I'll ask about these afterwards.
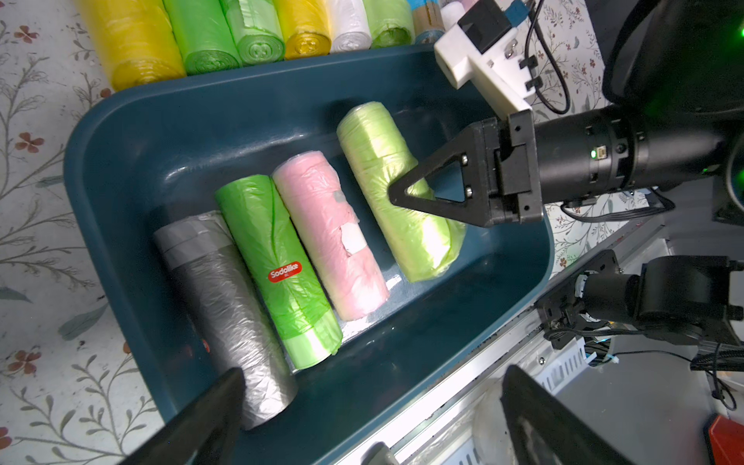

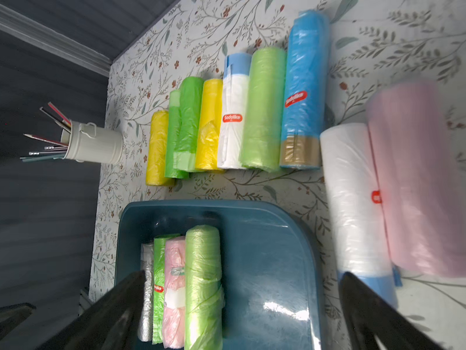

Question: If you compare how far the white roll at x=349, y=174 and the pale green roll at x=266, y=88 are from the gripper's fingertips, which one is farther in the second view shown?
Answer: pale green roll

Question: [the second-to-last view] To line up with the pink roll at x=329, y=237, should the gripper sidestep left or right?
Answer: left

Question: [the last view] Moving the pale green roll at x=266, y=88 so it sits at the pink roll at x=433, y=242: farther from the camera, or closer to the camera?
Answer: closer

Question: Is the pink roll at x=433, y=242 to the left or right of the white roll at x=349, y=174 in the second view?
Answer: right

